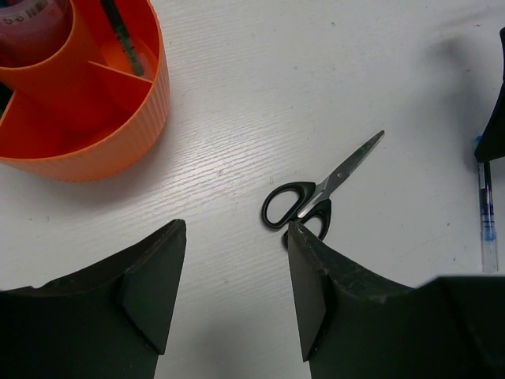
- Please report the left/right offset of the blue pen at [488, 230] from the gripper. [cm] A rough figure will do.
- right 25 centimetres
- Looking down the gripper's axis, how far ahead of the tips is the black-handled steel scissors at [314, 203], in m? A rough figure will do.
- 0.09 metres
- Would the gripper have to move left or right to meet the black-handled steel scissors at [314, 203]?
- right
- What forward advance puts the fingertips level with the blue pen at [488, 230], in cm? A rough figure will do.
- 9 centimetres
